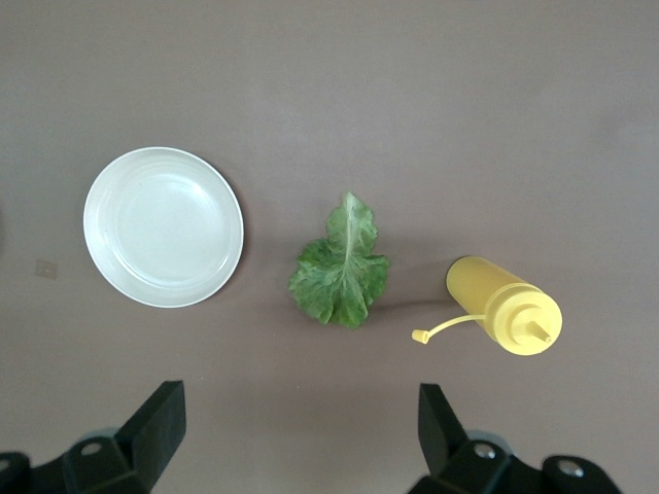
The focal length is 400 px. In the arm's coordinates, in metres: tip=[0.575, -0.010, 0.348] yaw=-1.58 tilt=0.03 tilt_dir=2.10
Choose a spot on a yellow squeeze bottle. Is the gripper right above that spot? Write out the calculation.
Yellow squeeze bottle: at (516, 313)
Spot straight below the gripper: (327, 261)
Error right in the image ≈ 0.169 m
Error up in the image ≈ -0.023 m
Image right, in the arm's axes = (cos(yaw), sin(yaw)) = (cos(-1.58), sin(-1.58)) = (-0.009, -1.000)
Image up, in the arm's axes = (-sin(yaw), cos(yaw)) = (1.000, -0.009)
Move = error right × image right + error up × image up = 0.169 × (-0.009, -1.000) + (-0.023) × (1.000, -0.009) = (-0.025, -0.169) m
New position = tip + move = (0.575, -0.010) + (-0.025, -0.169) = (0.550, -0.179) m
Length of the move = √((-0.025)² + (-0.169)²) = 0.171 m
Lined up (within 0.02 m)? 0.171 ≥ 0.02, so no
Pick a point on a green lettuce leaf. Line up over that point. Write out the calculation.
Green lettuce leaf: at (340, 278)
Spot straight below the gripper: (327, 261)
Error right in the image ≈ 0.016 m
Error up in the image ≈ -0.022 m
Image right, in the arm's axes = (cos(yaw), sin(yaw)) = (cos(-1.58), sin(-1.58)) = (-0.009, -1.000)
Image up, in the arm's axes = (-sin(yaw), cos(yaw)) = (1.000, -0.009)
Move = error right × image right + error up × image up = 0.016 × (-0.009, -1.000) + (-0.022) × (1.000, -0.009) = (-0.022, -0.016) m
New position = tip + move = (0.575, -0.010) + (-0.022, -0.016) = (0.553, -0.026) m
Length of the move = √((-0.022)² + (-0.016)²) = 0.027 m
Already lined up (within 0.02 m)? 0.027 ≥ 0.02, so no
